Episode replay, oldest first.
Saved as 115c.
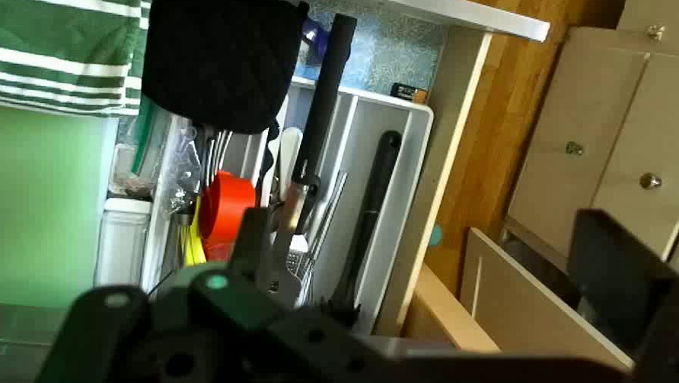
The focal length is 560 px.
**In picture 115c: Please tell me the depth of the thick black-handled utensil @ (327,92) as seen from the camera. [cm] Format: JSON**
{"answer_cm": 71.7}

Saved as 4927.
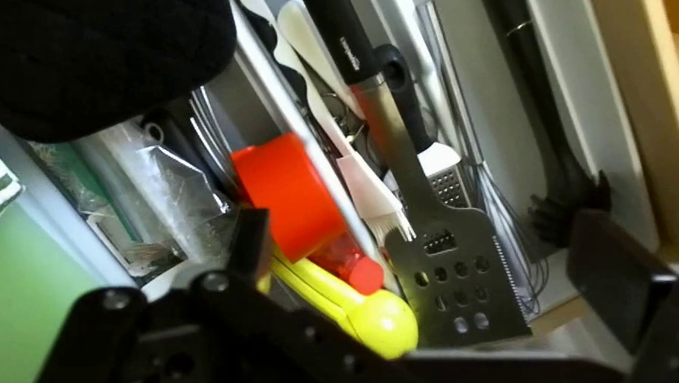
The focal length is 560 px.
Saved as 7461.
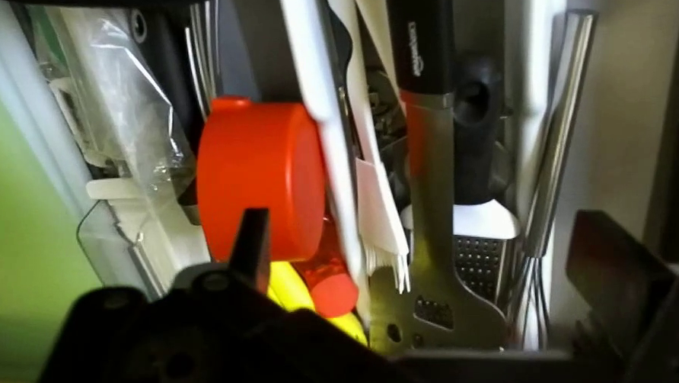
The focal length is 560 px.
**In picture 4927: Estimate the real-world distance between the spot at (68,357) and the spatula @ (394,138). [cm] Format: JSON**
{"answer_cm": 34.4}

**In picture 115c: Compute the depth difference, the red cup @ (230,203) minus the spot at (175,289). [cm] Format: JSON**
{"answer_cm": 56.8}

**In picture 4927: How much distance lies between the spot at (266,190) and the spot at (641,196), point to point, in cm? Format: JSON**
{"answer_cm": 29.5}

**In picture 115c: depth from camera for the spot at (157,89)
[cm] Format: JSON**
{"answer_cm": 62.9}

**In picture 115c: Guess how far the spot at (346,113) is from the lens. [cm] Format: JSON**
{"answer_cm": 75.5}

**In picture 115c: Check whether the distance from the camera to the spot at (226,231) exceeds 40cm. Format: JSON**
{"answer": true}

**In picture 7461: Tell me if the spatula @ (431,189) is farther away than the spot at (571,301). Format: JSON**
{"answer": false}

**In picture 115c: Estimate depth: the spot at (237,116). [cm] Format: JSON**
{"answer_cm": 65.8}

